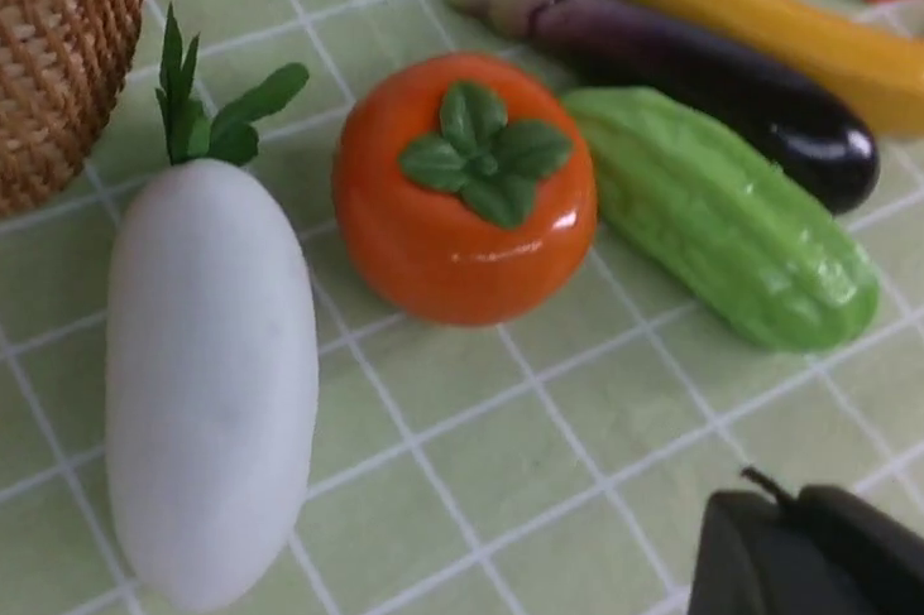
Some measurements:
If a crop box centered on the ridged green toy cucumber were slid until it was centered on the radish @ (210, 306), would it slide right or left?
left
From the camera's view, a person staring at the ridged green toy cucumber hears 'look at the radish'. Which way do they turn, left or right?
left
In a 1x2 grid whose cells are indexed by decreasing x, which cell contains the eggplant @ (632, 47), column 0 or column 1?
column 0
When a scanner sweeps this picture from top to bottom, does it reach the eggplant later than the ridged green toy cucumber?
no
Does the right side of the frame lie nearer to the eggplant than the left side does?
yes
